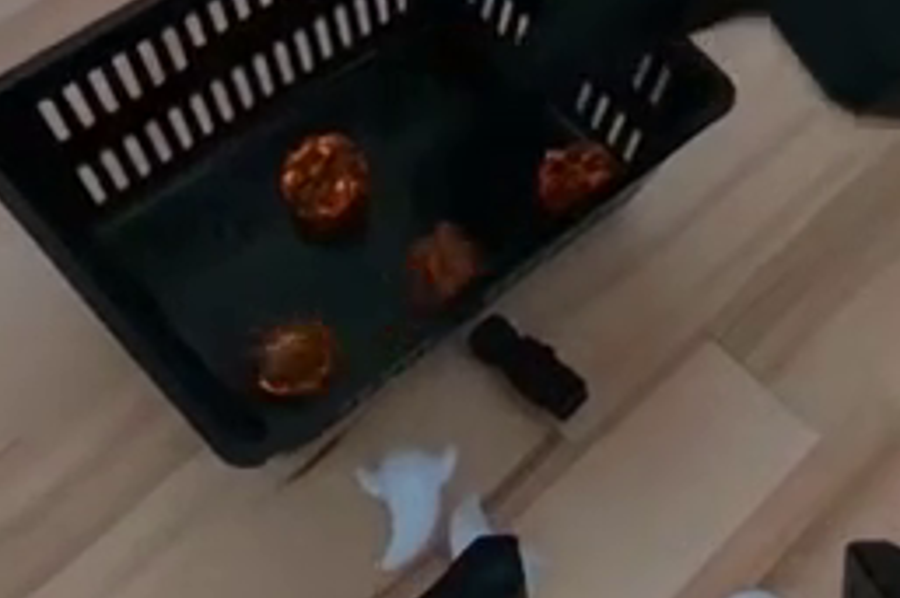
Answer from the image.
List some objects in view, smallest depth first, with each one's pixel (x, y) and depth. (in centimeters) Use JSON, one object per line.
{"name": "white ghost figurine", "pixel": [407, 484], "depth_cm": 29.0}
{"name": "orange pumpkin figurine", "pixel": [292, 358], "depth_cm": 29.8}
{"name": "small black figurine", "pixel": [527, 365], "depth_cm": 30.2}
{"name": "orange pumpkin figurine", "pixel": [323, 183], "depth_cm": 30.9}

